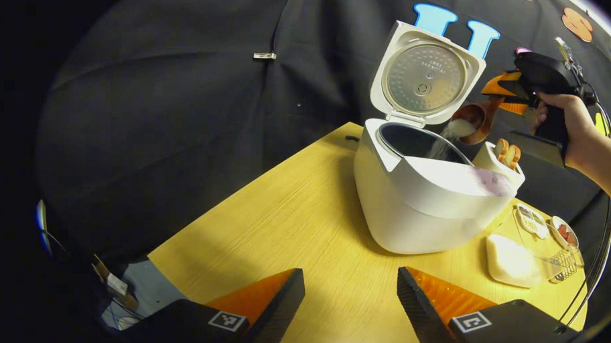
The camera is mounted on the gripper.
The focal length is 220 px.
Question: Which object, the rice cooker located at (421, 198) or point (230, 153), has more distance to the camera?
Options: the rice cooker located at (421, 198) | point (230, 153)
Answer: point (230, 153)

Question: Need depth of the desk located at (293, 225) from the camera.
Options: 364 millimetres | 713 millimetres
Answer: 364 millimetres

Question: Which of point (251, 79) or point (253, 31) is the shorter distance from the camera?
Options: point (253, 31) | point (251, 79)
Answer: point (253, 31)

